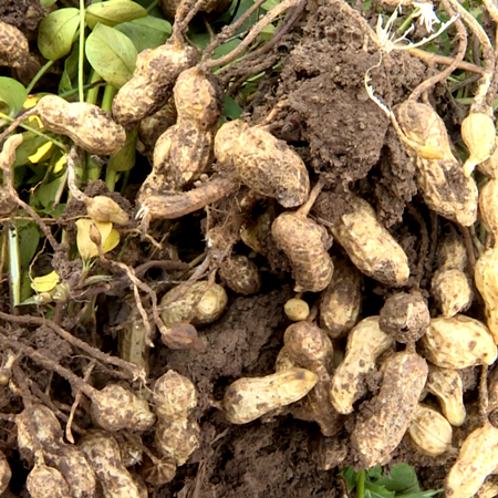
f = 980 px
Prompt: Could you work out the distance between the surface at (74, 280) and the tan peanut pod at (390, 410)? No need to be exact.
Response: 11 centimetres

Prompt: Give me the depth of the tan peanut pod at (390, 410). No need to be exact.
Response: 31 centimetres

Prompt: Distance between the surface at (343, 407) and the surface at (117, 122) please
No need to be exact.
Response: 12 centimetres

